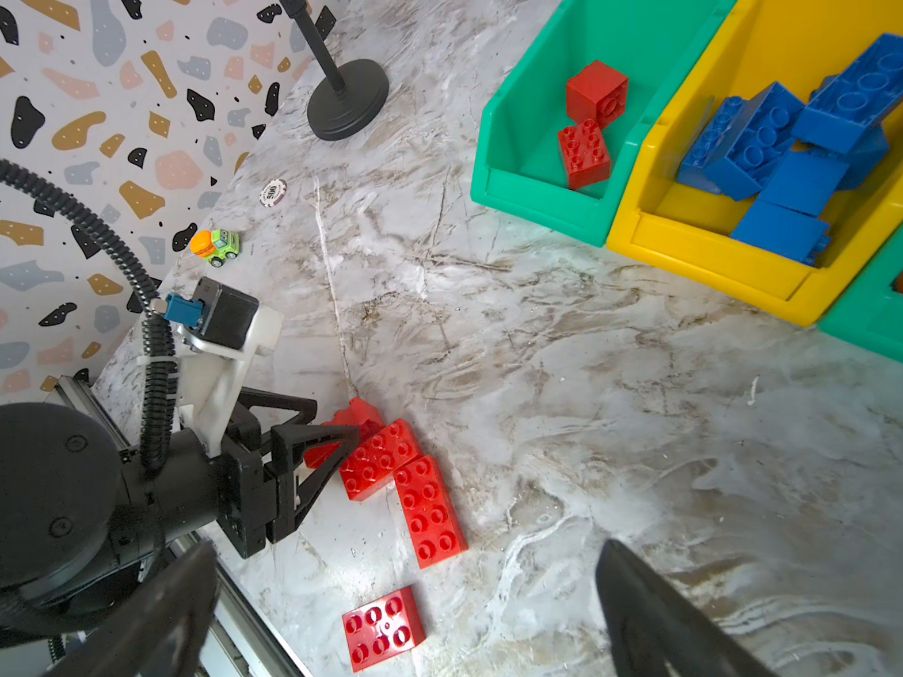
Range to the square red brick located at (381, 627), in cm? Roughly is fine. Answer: 26 cm, roughly.
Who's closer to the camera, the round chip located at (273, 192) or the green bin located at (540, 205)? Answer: That would be the green bin.
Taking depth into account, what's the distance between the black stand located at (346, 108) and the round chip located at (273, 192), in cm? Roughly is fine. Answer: About 13 cm, straight-line.
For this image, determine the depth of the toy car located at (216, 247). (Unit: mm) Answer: I'd say 470 mm.
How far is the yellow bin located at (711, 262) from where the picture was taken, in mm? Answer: I'd say 238 mm.
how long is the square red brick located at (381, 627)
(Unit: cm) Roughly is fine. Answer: Looks like 5 cm.
